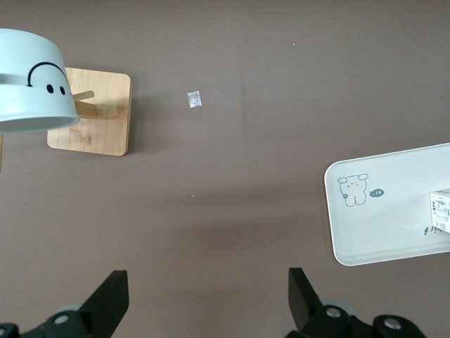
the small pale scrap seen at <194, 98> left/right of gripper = left
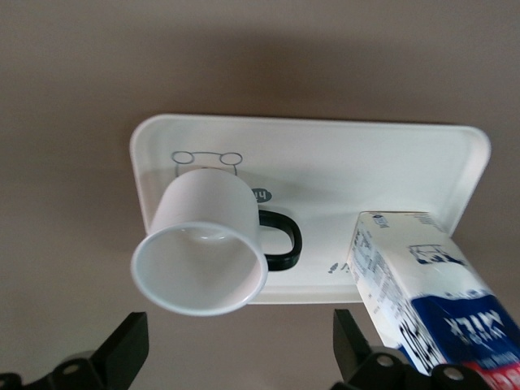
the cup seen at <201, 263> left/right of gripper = left
